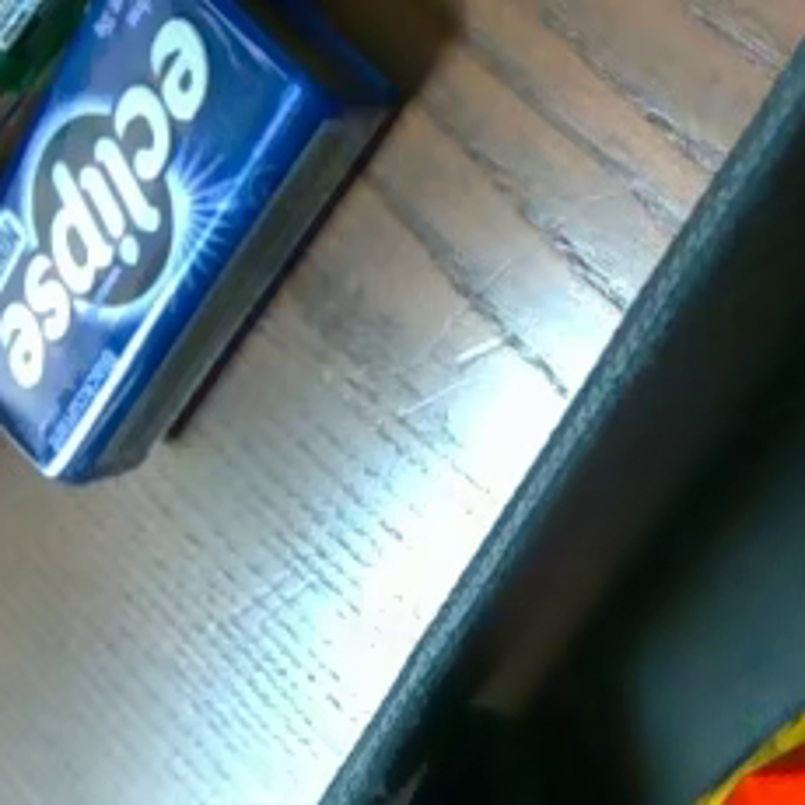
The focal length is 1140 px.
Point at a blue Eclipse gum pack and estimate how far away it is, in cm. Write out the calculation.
Pixel: (211, 117)
Edges: (29, 133), (268, 292)
Apparent size = sqrt((268 - 29)**2 + (292 - 133)**2) = 287 px
Real size ~ 4.0 cm
Depth = focal length * real size / apparent size = 1140 * 4.0 / 287 = 15.9 cm
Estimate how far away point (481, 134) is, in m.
0.15
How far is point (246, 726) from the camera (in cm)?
19.5
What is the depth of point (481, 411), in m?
0.16
